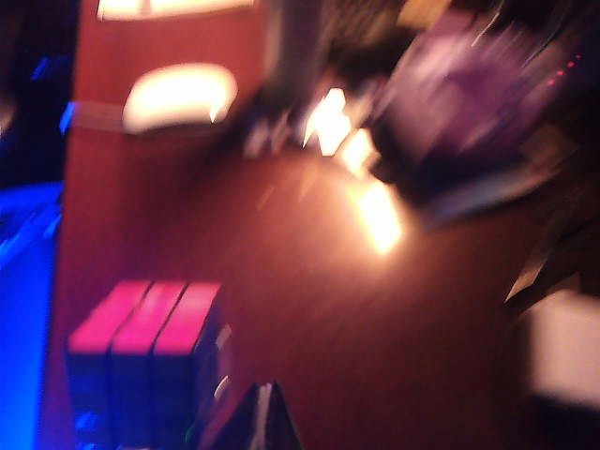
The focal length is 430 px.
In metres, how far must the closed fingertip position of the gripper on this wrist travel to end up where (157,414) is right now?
0.130

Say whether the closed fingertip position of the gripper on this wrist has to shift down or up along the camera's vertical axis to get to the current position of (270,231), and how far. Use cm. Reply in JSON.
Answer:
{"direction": "up", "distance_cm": 3.0}

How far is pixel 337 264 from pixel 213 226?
0.120 metres

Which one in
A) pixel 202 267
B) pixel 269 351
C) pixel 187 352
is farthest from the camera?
pixel 202 267

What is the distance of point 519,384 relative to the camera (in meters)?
0.335

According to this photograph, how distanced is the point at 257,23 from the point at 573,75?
403mm

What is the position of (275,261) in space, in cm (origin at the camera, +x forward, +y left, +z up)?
(38.2, 2.7, -3.4)

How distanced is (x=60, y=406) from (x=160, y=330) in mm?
171

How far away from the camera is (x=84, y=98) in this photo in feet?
1.567

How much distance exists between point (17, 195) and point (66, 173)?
1.242 ft

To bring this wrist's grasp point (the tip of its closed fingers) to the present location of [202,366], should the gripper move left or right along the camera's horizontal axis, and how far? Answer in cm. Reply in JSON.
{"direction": "left", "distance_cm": 4.1}

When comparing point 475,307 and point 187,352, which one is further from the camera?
point 475,307

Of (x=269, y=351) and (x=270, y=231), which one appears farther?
(x=270, y=231)

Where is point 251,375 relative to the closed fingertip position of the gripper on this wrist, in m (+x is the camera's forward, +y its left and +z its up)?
(0.232, 0.032, -0.079)

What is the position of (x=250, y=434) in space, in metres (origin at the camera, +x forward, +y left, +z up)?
(0.080, 0.010, -0.039)

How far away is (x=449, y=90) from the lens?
0.395 m

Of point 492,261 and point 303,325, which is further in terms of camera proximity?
point 492,261

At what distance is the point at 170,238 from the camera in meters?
0.388

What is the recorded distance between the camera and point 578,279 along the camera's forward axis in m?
0.389

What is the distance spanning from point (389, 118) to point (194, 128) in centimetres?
21.3

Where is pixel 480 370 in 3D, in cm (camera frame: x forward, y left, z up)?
(34.1, -13.9, -11.7)

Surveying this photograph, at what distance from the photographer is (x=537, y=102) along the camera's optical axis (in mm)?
420

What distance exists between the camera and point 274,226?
0.402m

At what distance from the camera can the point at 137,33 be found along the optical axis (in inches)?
21.57

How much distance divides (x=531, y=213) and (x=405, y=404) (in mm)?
235

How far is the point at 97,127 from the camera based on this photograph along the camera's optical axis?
0.455 m

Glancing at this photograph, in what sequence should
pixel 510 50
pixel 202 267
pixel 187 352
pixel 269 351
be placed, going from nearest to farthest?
1. pixel 187 352
2. pixel 269 351
3. pixel 202 267
4. pixel 510 50
